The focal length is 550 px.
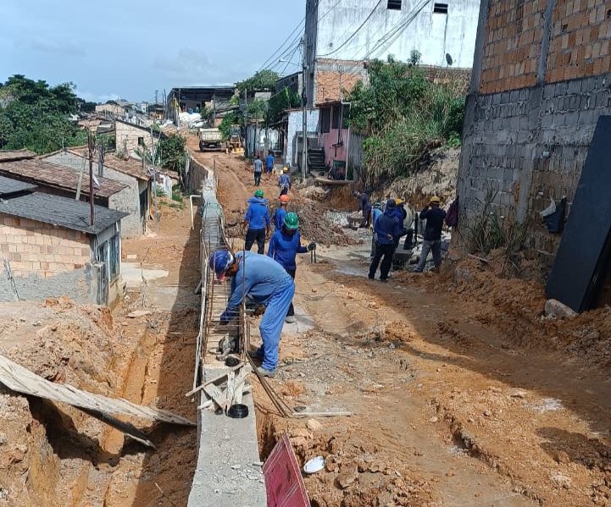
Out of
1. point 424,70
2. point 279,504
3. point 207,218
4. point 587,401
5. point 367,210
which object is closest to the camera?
point 279,504

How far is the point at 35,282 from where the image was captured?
10.1 meters

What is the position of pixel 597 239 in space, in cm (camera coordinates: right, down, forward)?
(364, -18, 689)

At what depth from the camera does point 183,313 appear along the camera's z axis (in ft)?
35.6

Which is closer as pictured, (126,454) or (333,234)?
(126,454)

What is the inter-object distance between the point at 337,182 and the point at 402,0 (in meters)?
14.3

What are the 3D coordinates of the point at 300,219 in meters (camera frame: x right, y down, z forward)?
(-0.15, -1.01, 16.48)

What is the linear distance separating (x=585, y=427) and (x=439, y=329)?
132 inches

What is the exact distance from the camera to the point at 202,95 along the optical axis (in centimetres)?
6506

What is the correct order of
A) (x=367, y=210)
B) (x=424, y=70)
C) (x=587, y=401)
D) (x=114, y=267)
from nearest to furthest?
1. (x=587, y=401)
2. (x=114, y=267)
3. (x=367, y=210)
4. (x=424, y=70)

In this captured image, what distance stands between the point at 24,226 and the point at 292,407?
6.91m

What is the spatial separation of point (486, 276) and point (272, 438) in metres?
5.58

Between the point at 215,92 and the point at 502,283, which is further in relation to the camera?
the point at 215,92

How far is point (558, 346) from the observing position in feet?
21.9

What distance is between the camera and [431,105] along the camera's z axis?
2177 cm

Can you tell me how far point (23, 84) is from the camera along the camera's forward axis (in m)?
34.2

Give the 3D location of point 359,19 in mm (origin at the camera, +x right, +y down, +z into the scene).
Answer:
(3146, -13569, 31984)

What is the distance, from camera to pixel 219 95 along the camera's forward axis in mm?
62438

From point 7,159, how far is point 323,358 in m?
11.7

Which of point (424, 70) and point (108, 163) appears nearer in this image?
point (108, 163)

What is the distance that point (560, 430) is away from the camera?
4613 millimetres

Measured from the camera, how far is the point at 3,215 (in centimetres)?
980

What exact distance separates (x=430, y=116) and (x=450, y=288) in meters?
12.4
